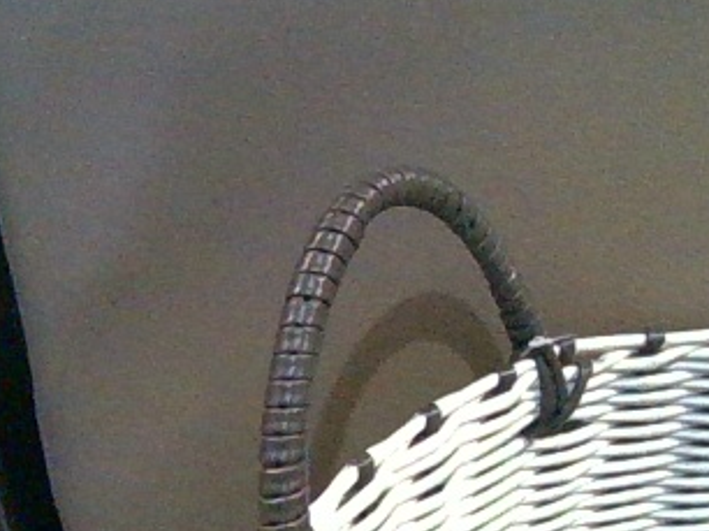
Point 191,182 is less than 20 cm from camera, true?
nope
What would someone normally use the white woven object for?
It is normally used for holding or carrying things.
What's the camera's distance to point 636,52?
32.0 cm
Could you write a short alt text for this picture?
A white woven basket with a dark wrapped handle in front of a plain brownish-grey background.
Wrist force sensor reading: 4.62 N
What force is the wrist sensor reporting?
The wrist sensor is reporting a force of 4.62 N.
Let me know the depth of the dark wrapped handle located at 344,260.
24.2 cm
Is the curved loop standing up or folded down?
Standing up
